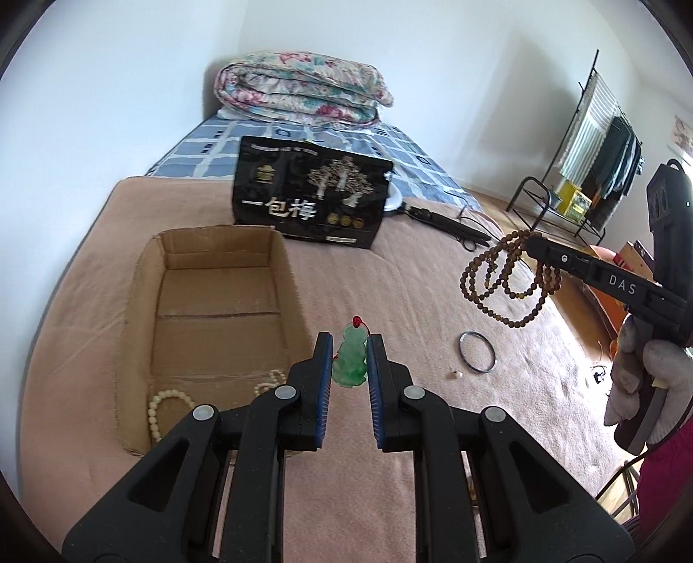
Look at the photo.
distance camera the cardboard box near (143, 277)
Looks like 23.4 centimeters.

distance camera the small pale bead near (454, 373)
Looks like 30.7 centimeters.

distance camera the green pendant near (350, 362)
Looks like 11.6 centimeters.

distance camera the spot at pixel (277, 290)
Looks like 32.1 centimeters.

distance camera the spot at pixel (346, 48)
Looks like 110.5 centimeters.

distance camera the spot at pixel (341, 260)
Looks like 41.4 centimeters.

